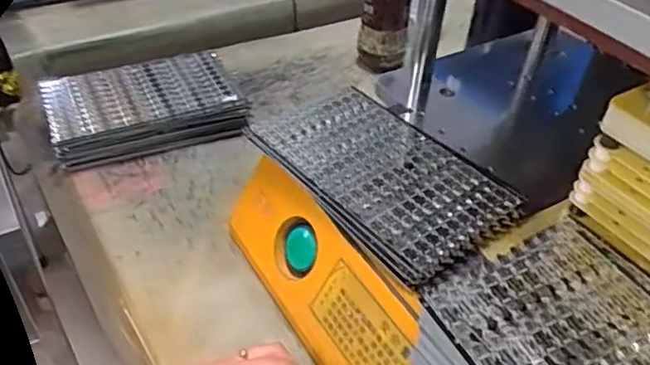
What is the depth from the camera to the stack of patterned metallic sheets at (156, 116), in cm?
63.9
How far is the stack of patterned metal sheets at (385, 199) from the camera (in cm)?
46.8
